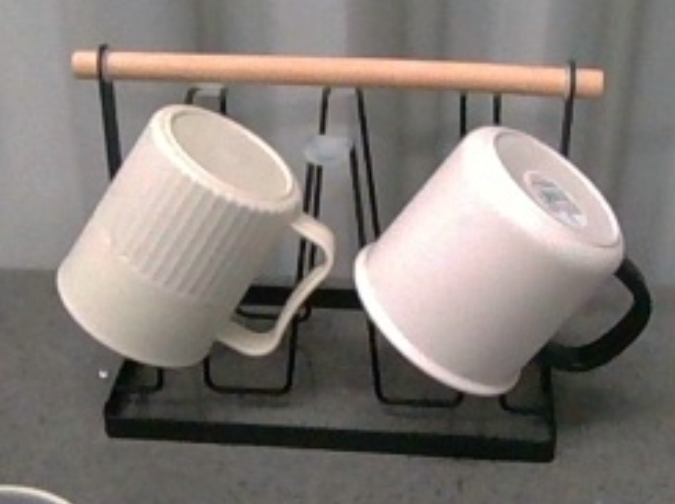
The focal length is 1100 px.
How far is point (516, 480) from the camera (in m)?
0.526
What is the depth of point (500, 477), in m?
0.526
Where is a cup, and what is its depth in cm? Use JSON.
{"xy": [196, 210], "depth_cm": 46.3}
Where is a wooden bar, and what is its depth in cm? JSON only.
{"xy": [177, 67], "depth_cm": 52.1}
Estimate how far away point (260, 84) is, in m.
0.524
